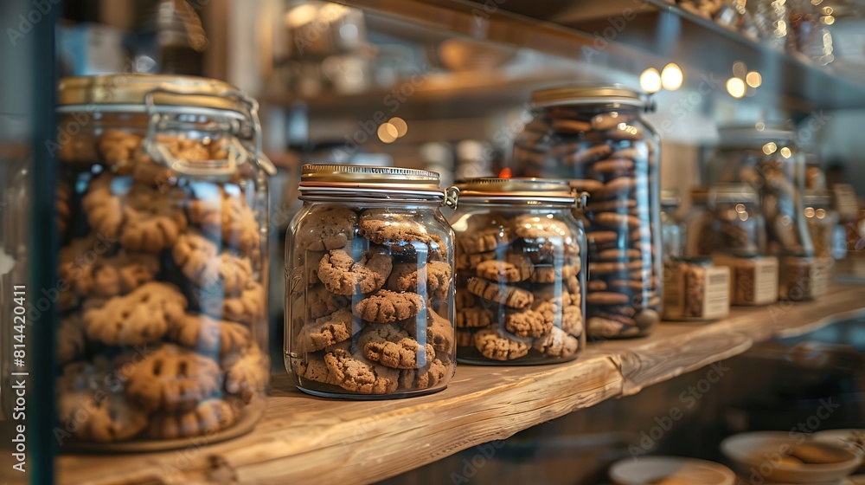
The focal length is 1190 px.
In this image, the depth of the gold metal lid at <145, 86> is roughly 73.3 centimetres.
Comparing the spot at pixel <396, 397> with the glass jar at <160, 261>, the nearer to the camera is the glass jar at <160, 261>.
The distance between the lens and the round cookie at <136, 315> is 70.5 centimetres.
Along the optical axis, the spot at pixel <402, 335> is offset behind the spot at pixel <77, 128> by 16.1 centimetres.
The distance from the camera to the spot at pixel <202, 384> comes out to 72.6 centimetres.
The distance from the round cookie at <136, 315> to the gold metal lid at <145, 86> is 14.3 centimetres.
